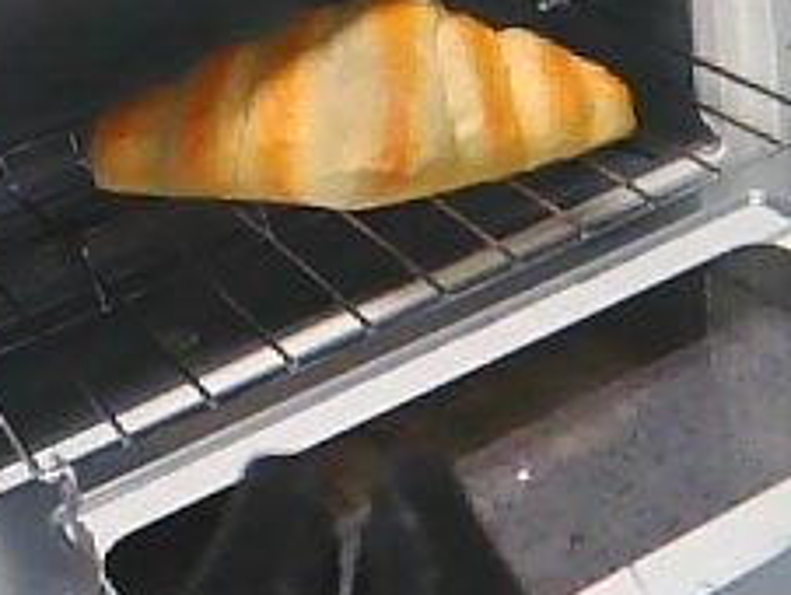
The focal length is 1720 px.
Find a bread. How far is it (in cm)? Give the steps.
Position in the image: (386, 96)
Opposite edges: (92, 165), (569, 51)
Size in pixels = √((569 − 92)² + (165 − 51)²) = 490 px
True size ≈ 14.1 cm
Distance from the camera = focal length × true size / size in pixels = 1720 × 14.1 / 490 = 49.5 cm
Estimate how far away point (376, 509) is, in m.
0.102
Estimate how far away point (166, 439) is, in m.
0.456
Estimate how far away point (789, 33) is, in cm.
53.3
